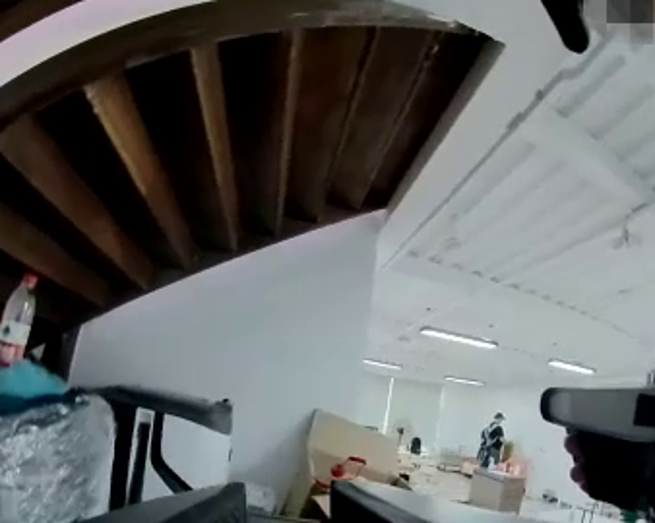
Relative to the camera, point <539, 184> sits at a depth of 165.9 cm.
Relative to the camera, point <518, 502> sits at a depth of 299.6 cm.
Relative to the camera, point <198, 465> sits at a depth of 83.9 cm.
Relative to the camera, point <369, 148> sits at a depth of 143.4 cm.
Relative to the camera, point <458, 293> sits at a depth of 291.9 cm.
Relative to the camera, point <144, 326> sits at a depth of 143.5 cm.
